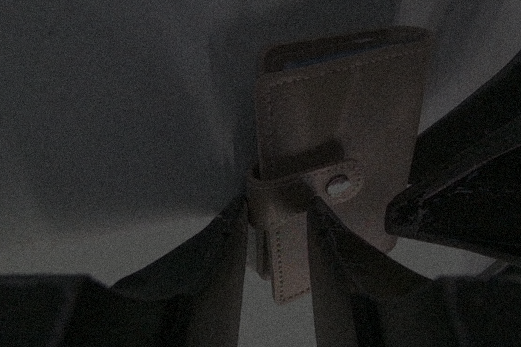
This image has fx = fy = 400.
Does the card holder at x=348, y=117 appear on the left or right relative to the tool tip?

right

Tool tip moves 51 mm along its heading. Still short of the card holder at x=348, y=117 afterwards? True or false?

false

